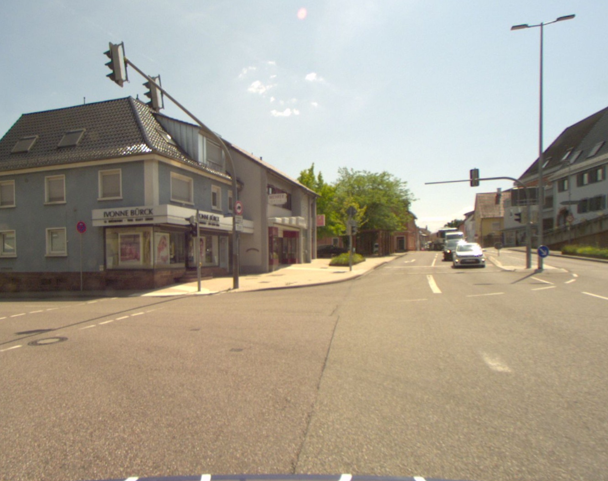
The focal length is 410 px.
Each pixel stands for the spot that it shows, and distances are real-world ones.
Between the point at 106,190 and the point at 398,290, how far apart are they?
14.0 m

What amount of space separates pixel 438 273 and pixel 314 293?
37.0 ft

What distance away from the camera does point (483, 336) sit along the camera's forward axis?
857cm

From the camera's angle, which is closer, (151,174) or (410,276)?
(151,174)

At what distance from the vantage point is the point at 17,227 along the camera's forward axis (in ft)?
63.6

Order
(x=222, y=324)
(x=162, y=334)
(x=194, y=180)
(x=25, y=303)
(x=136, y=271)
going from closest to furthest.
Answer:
(x=162, y=334)
(x=222, y=324)
(x=25, y=303)
(x=136, y=271)
(x=194, y=180)

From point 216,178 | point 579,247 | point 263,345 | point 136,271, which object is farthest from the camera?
point 579,247

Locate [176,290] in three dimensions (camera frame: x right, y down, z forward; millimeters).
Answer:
(-5918, 2267, 18129)

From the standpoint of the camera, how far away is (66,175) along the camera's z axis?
1910cm

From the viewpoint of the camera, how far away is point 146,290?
18.4 metres

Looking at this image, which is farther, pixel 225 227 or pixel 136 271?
pixel 225 227

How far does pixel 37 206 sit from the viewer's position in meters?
19.3

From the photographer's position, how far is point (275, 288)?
18.3 metres

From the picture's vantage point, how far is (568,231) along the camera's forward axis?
4574cm

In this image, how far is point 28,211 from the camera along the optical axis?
63.4ft

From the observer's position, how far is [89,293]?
17.9 m

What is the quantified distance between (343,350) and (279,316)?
4029 millimetres

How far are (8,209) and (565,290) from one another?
24.9 m

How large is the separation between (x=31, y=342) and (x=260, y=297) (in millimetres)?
8951

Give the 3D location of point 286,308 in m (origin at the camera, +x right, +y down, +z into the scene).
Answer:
(-0.65, 2.07, 12.79)

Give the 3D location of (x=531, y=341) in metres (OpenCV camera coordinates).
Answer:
(3.78, 1.78, 8.26)

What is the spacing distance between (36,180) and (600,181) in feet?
169

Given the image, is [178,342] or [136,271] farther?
[136,271]
